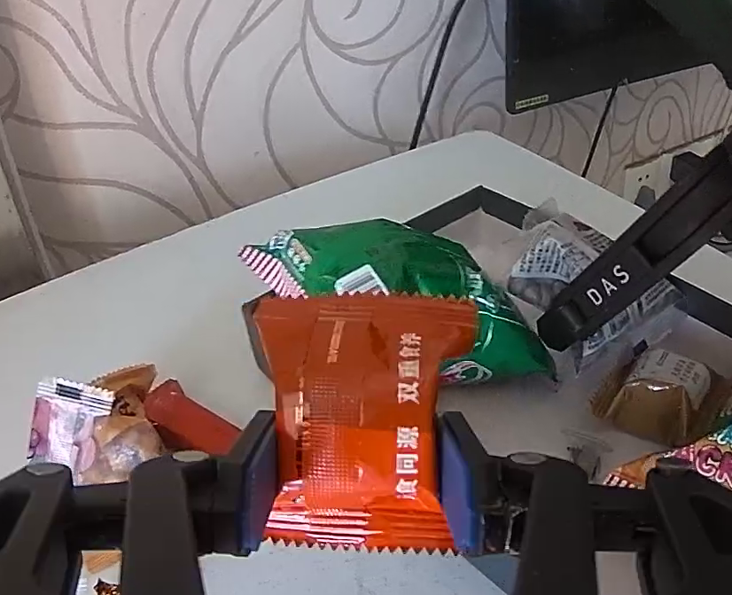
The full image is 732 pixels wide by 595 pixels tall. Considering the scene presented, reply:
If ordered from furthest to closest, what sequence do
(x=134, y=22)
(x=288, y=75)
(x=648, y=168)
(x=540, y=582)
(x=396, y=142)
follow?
1. (x=648, y=168)
2. (x=396, y=142)
3. (x=288, y=75)
4. (x=134, y=22)
5. (x=540, y=582)

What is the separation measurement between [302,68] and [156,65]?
0.447 feet

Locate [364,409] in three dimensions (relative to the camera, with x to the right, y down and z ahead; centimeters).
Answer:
(0.0, 2.4, 14.3)

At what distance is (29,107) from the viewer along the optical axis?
0.473 m

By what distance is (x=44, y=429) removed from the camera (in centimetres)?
25.5

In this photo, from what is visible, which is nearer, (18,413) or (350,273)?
(350,273)

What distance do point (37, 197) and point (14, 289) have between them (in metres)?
0.087

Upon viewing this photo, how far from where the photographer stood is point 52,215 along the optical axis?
52.9 cm

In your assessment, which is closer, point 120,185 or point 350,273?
point 350,273

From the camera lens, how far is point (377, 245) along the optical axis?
0.291m

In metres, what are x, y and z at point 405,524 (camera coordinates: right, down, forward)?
(0.009, 0.050, 0.141)

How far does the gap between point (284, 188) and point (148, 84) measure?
0.173 metres

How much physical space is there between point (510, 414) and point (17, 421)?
26.1cm

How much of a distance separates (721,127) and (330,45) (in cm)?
73.6

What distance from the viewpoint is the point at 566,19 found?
1.937 feet

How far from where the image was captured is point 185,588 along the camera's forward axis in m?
0.067

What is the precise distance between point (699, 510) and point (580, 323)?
0.153m

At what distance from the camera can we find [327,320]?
0.518 feet

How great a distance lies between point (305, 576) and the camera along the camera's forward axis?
24.8 cm

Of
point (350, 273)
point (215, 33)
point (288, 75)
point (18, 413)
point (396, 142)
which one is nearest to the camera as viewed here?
point (350, 273)

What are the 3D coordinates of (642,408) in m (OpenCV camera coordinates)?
(0.119, 0.048, 0.265)

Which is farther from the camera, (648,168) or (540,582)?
(648,168)

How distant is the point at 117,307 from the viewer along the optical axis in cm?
40.4
